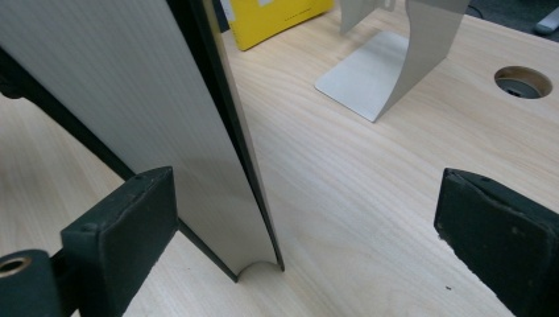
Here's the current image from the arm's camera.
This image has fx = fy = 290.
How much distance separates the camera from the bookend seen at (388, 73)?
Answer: The bookend seen at (388, 73) sits about 31.5 cm away.
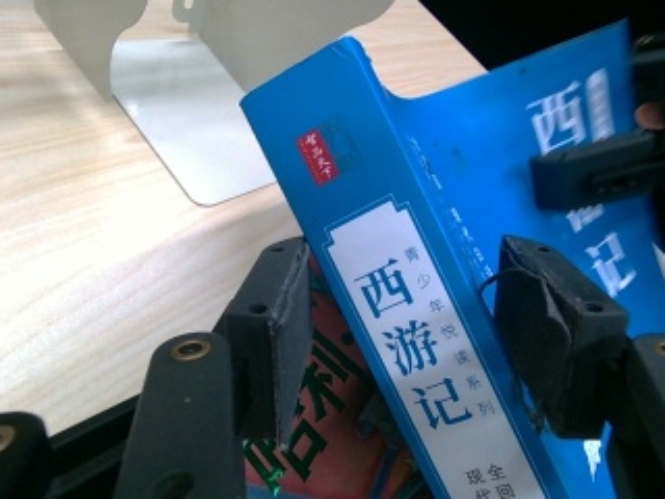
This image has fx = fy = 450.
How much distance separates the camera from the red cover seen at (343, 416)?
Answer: The red cover seen at (343, 416) sits about 15.2 cm away.
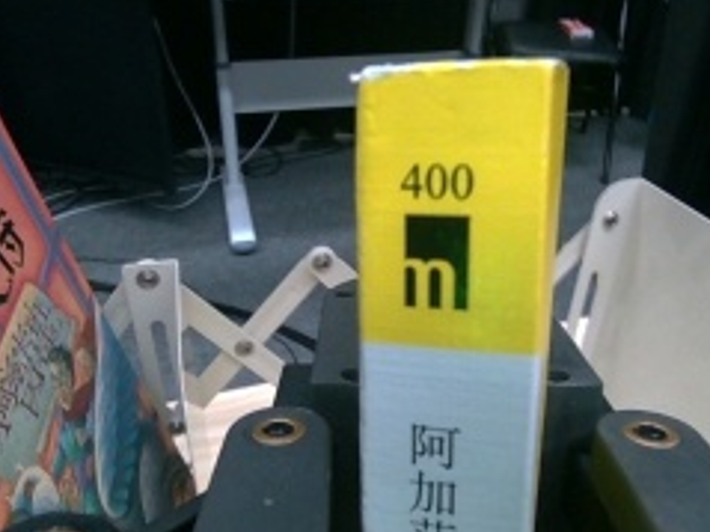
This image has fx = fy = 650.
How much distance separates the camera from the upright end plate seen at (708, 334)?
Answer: The upright end plate seen at (708, 334) sits about 29.4 cm away.
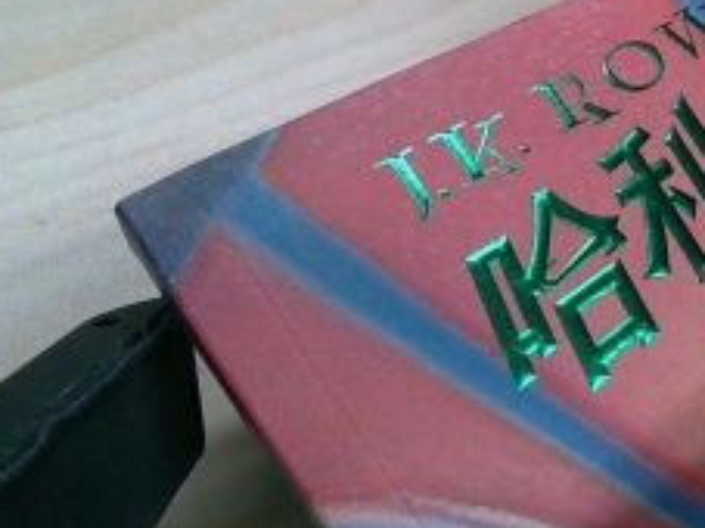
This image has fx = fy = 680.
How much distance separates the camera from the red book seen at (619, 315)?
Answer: The red book seen at (619, 315) sits about 8.1 cm away.
